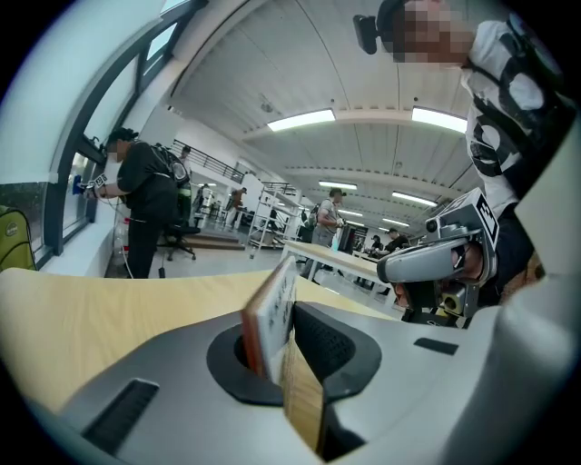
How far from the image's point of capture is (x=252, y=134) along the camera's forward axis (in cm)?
271.3

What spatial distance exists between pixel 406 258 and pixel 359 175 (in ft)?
13.05

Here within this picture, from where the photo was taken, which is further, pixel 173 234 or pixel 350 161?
pixel 350 161

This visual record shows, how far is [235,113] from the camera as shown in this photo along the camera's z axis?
2.16 meters

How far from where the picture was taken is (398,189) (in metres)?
3.16

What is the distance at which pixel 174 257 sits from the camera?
160.6 cm

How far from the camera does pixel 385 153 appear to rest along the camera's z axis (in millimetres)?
2182

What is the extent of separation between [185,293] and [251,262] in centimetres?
252.4

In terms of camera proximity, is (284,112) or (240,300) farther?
(284,112)

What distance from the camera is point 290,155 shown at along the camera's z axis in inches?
139.22

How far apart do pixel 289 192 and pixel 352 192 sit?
7.963 ft

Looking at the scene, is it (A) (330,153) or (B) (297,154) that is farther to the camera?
(B) (297,154)

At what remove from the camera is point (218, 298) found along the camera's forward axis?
0.609ft

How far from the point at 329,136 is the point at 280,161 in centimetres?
202.0

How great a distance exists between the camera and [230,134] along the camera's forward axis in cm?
267.9

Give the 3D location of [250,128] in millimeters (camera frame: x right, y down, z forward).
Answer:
(-907, -2510, 2650)

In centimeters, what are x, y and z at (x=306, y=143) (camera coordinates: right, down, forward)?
(39.3, -212.9, 280.1)

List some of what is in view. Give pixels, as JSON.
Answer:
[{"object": "card stand", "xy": [270, 313]}]
